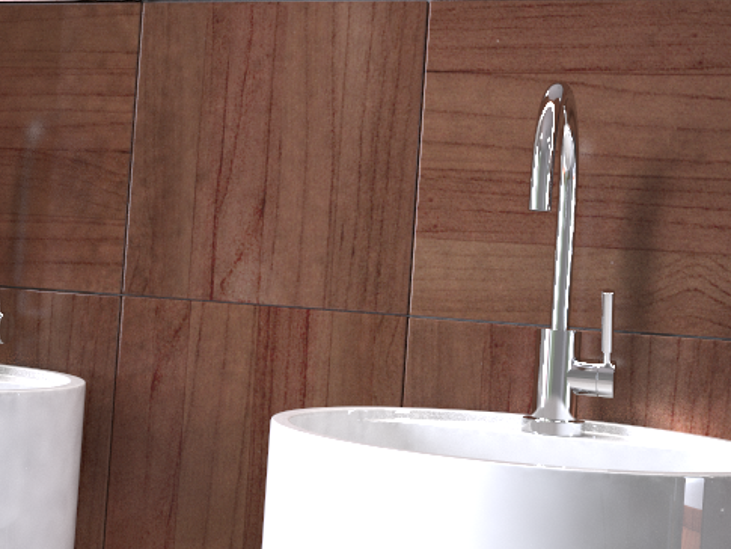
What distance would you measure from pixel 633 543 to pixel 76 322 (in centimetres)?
74

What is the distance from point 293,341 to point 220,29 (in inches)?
13.3

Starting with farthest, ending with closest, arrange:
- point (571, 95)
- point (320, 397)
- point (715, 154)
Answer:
point (320, 397) > point (715, 154) > point (571, 95)

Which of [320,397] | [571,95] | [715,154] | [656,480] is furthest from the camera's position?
[320,397]

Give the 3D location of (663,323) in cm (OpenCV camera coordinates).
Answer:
(28, 5, 127)

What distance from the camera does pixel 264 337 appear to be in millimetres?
1378

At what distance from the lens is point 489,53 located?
1.32 m

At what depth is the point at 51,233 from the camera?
1.45 metres

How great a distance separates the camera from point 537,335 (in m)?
1.25

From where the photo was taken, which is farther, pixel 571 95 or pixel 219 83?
pixel 219 83

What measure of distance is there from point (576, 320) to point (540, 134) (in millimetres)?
265

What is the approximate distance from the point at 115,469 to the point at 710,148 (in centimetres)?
69

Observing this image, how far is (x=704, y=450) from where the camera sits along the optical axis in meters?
1.19

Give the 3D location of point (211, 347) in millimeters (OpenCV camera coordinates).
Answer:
(-161, 76, 1393)

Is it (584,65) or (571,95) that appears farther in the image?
(584,65)

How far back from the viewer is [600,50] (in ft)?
4.25

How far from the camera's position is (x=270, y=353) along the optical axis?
4.51ft

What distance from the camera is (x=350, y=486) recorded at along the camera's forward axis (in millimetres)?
942

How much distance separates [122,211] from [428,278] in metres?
0.34

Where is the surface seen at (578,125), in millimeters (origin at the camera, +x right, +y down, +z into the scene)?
(191, -134, 1221)

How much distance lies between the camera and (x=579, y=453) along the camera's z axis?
1.21 meters

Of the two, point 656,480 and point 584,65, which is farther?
point 584,65

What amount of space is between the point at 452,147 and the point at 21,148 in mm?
485
